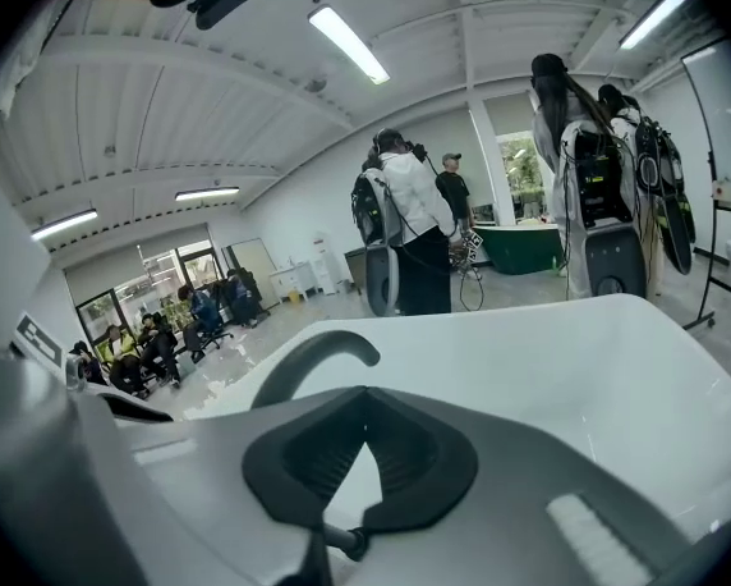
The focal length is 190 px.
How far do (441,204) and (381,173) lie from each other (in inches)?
14.01

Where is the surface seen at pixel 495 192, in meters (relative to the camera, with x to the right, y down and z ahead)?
(1.834, -1.432, 2.258)

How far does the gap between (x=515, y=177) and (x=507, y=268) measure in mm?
1578

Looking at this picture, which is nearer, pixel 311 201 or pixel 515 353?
pixel 515 353

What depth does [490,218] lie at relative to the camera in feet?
8.66

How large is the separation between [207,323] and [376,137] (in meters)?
3.63

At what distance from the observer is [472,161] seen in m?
2.30

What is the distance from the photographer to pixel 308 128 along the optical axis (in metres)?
2.38

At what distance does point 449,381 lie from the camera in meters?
0.69

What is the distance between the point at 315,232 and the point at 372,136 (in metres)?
2.01

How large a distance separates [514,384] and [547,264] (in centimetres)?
220.0

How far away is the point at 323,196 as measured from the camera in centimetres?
330.7

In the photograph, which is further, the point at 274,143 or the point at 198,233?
the point at 198,233

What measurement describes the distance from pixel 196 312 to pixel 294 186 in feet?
9.58

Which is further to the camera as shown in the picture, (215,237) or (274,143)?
(215,237)

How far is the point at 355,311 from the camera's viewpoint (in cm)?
261.1

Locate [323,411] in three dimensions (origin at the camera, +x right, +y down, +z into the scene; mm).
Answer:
(-19, 55, 80)

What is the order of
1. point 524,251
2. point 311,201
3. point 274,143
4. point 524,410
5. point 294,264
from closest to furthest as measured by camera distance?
point 524,410 < point 524,251 < point 274,143 < point 311,201 < point 294,264

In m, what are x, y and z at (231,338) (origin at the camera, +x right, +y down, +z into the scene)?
(-2.352, 0.794, 2.982)

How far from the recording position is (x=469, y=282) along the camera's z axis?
232.4 cm

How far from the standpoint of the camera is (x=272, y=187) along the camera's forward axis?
3637mm

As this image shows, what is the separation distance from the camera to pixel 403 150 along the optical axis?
952 mm

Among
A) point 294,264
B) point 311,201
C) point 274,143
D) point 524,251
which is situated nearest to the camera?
point 524,251
